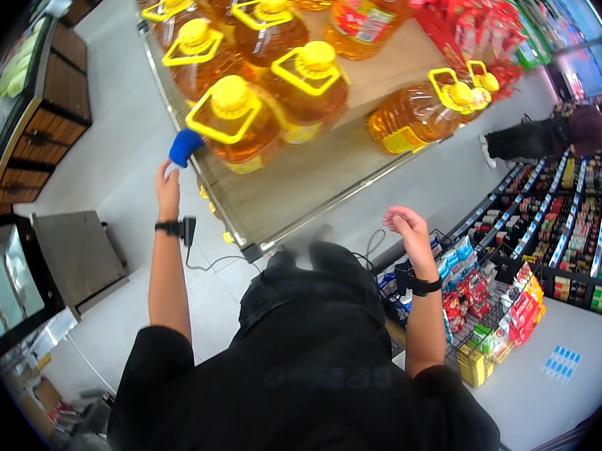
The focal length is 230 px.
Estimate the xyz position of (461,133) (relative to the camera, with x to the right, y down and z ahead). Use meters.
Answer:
(1.489, -0.843, 1.640)

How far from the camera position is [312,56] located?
0.279 metres

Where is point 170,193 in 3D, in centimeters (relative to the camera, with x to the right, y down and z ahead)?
(-28.7, -6.7, 44.4)

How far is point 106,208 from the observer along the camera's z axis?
4.422 ft

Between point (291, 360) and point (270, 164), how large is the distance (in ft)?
1.660

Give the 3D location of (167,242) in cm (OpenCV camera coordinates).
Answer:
(-26.6, 3.7, 40.3)

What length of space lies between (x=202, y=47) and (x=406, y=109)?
0.448m

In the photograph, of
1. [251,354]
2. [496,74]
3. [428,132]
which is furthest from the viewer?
[496,74]

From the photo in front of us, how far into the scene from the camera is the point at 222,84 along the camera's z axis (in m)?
0.261

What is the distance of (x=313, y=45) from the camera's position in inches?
10.78

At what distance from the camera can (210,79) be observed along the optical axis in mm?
379

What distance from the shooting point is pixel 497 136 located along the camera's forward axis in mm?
1389

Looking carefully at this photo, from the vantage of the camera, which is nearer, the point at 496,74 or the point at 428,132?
the point at 428,132

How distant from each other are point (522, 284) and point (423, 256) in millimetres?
915

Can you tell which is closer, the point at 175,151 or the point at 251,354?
the point at 251,354

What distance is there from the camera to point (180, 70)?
12.89 inches

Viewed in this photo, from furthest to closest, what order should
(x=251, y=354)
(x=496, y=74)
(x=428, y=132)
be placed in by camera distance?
(x=496, y=74) → (x=428, y=132) → (x=251, y=354)

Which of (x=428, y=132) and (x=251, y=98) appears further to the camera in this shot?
(x=428, y=132)

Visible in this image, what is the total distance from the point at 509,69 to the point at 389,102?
84.3cm

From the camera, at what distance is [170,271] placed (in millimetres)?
374

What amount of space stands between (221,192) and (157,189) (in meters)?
0.183

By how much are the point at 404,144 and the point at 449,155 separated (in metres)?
1.633

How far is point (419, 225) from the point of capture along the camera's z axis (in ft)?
1.330
